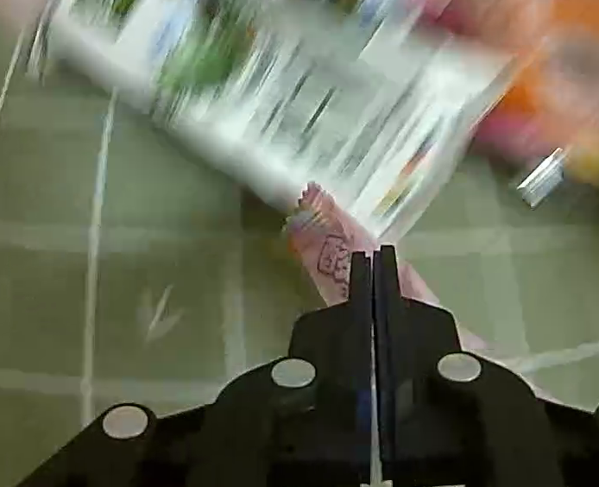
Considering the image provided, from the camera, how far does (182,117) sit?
16.7 cm

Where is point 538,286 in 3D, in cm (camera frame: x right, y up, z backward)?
(9.5, -2.0, -19.9)

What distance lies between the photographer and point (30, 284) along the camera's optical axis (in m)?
0.169

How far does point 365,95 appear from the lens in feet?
0.510

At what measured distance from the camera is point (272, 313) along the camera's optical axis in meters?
0.180

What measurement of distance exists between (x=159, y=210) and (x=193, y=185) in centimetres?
1.6

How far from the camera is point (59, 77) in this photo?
0.643 ft

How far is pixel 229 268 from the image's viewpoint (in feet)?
0.601

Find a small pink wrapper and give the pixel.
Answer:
(332, 245)

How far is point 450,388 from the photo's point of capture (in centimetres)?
7.6

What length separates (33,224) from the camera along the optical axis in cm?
17.5

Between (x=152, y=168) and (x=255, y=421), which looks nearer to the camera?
(x=255, y=421)

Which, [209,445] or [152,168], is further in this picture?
[152,168]

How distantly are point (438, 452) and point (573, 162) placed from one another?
0.515 feet

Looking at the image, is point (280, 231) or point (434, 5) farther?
point (434, 5)

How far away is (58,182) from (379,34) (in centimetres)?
12.6

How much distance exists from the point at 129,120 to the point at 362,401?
157 mm

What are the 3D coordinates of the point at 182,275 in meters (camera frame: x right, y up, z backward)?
(-0.040, -0.012, -0.179)
